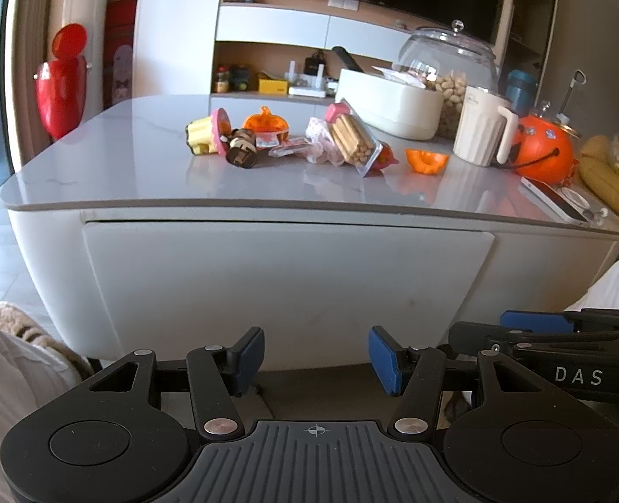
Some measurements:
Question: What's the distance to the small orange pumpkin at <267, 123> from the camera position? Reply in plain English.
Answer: Depth: 387 millimetres.

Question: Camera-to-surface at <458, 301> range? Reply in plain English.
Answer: 397 millimetres.

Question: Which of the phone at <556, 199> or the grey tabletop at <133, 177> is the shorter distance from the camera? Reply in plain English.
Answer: That would be the grey tabletop.

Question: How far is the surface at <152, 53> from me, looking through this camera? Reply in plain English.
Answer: Its depth is about 1265 millimetres.

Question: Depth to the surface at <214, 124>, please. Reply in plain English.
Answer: That's 310 millimetres.

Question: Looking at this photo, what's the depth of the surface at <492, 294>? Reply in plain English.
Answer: 417 millimetres.

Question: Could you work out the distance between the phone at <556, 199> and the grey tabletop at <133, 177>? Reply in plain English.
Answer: That's roughly 604 millimetres.

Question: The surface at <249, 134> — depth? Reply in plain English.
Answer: I'd say 338 millimetres.

